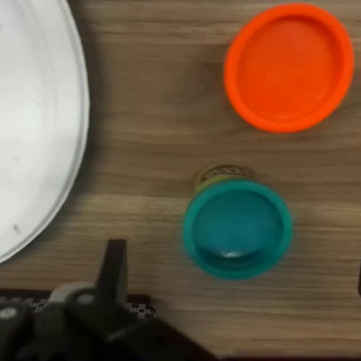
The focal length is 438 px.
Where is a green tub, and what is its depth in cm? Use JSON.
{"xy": [238, 228], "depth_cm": 21.2}
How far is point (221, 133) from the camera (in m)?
0.243
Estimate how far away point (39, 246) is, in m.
0.272
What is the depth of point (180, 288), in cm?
28.0
